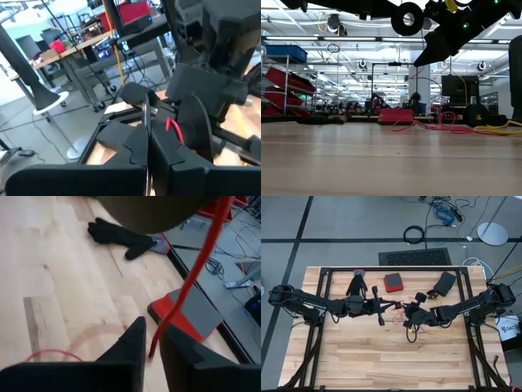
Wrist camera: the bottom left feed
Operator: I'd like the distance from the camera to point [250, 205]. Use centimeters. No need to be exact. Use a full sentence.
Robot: Point [250, 205] lies at roughly 509 cm from the camera.
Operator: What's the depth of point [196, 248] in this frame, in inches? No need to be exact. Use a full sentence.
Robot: From where the picture was taken, point [196, 248] is about 103 in away.
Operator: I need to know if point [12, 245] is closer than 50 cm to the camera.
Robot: Yes
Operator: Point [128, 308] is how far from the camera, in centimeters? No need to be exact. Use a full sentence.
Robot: From the viewpoint of this photo, point [128, 308] is 32 cm away.
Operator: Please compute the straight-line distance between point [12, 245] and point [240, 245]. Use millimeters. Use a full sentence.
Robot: Point [12, 245] and point [240, 245] are 4398 mm apart.
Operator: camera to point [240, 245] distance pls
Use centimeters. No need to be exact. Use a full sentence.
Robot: From where the picture was taken, point [240, 245] is about 372 cm away.
